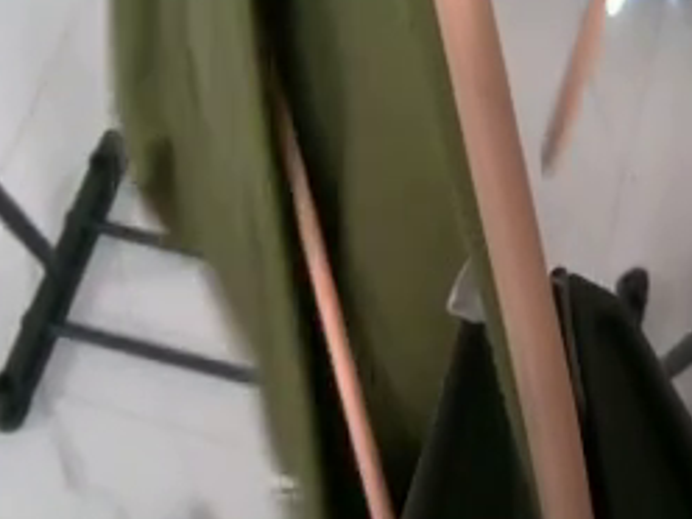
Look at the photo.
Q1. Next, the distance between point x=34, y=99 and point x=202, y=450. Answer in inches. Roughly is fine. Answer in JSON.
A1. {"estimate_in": 21}

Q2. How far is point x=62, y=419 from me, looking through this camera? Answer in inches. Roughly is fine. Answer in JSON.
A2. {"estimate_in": 45}

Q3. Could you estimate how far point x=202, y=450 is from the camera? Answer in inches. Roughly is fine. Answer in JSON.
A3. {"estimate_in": 44}

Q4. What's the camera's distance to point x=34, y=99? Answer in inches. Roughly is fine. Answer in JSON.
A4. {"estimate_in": 51}

